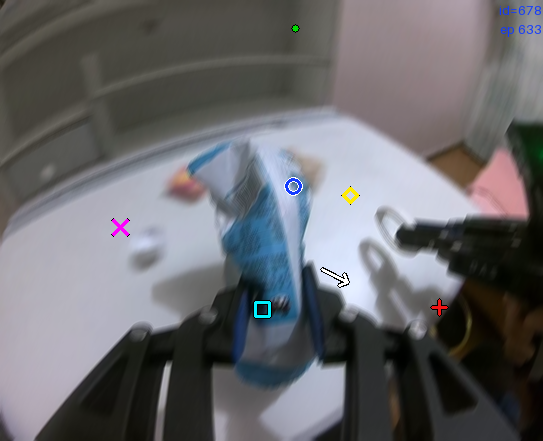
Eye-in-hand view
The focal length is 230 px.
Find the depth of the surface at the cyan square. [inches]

4 inches

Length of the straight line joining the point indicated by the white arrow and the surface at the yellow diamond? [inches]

5 inches

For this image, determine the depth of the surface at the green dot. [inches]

17 inches

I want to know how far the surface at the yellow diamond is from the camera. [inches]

11 inches

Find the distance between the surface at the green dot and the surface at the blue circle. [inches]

23 inches

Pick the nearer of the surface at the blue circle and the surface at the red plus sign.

The surface at the blue circle

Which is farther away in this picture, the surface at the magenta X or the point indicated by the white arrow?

The surface at the magenta X

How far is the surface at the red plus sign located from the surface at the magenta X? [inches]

14 inches

